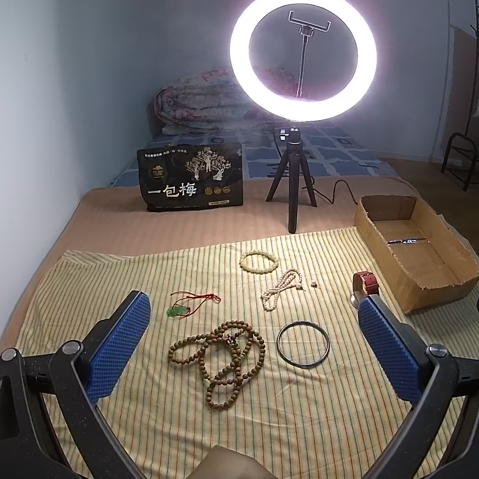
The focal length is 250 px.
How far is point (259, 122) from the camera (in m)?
1.172
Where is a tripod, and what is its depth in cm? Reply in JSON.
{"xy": [293, 156], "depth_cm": 47.4}
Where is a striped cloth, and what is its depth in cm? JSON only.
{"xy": [320, 425], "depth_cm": 20.4}
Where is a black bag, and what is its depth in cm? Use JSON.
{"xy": [178, 177], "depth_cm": 53.1}
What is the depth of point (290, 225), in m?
0.507
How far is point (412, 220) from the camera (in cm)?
50.1
